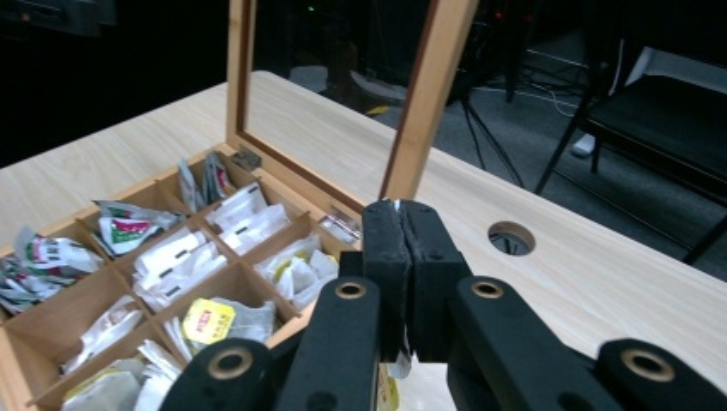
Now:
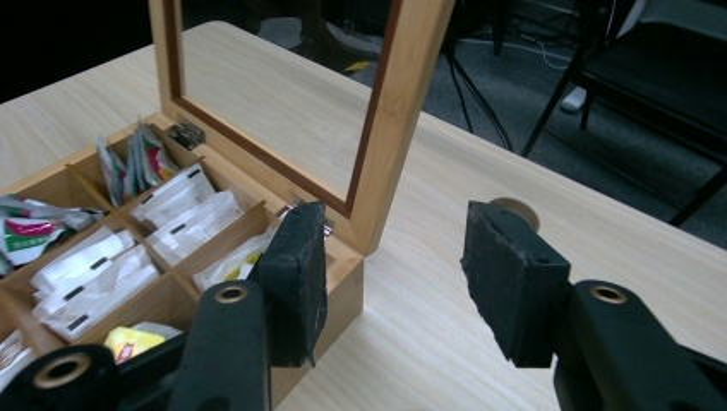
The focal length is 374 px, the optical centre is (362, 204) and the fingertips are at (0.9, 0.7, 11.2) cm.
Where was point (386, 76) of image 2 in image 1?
[408, 115]
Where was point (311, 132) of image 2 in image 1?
[341, 163]
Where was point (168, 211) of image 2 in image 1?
[232, 218]
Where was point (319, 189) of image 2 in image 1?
[354, 202]
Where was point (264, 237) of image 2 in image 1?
[308, 239]
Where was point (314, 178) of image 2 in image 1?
[350, 194]
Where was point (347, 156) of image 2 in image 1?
[371, 184]
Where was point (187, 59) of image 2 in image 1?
[251, 98]
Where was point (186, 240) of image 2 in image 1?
[246, 240]
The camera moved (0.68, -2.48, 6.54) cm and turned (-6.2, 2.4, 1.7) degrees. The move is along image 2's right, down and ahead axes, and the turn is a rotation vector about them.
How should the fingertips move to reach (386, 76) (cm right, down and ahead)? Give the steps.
In image 1: (408, 115)
Lens distortion: small
Without the rotation = (408, 115) rotated by (6.2, -2.4, -1.7) degrees = (390, 70)
Parallax in y = 70 - 76 = -6 px, too small to triangulate
Depth by eye ~ 17.6 cm
Right of the camera = (x - centre x) * depth / focal length = (386 - 362) * 17.6 / 374 = 1.1 cm
Down from the camera = (y - centre y) * depth / focal length = (76 - 204) * 17.6 / 374 = -6.0 cm
From the fingertips = (right, down, depth) - fingertips = (1.1, -6.0, 17.6) - (0.9, 0.7, 11.2) = (0.2, -6.7, 6.4) cm
Would the fingertips close on that exact spot? no
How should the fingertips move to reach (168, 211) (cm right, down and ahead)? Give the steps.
In image 1: (232, 218)
Lens distortion: small
Without the rotation = (232, 218) rotated by (6.2, -2.4, -1.7) degrees = (214, 182)
Parallax in x = 214 - 168 = 46 px
Pixels from centre = 214 - 362 = -148 px
Depth = (focal length * move right - pixels from centre * move ahead) / parallax = (374 * 0.68 - (-148) * 6.54) / 46 = (254.32 - (-967.92)) / 46 = 1222.24 / 46 = 26.6 cm
Right of the camera = (x - centre x) * depth / focal length = (168 - 362) * 26.6 / 374 = -13.8 cm
Down from the camera = (y - centre y) * depth / focal length = (211 - 204) * 26.6 / 374 = 0.5 cm
From the fingertips = (right, down, depth) - fingertips = (-13.8, 0.5, 26.6) - (0.9, 0.7, 11.2) = (-14.7, -0.2, 15.4) cm
Would the fingertips close on that exact spot? no
